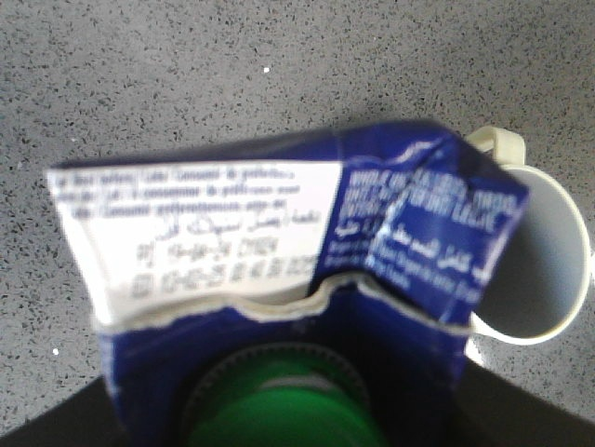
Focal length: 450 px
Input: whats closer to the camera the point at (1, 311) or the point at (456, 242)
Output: the point at (456, 242)
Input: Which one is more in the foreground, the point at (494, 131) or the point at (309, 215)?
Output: the point at (309, 215)
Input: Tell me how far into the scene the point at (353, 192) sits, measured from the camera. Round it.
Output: around 0.07 meters
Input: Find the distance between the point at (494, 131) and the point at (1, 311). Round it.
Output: around 0.28 meters
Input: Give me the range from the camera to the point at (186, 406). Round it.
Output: around 0.08 meters
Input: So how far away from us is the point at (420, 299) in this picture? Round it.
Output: around 0.07 meters
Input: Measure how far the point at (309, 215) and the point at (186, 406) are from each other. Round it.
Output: around 0.04 meters
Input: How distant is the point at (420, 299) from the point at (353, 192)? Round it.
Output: around 0.02 meters
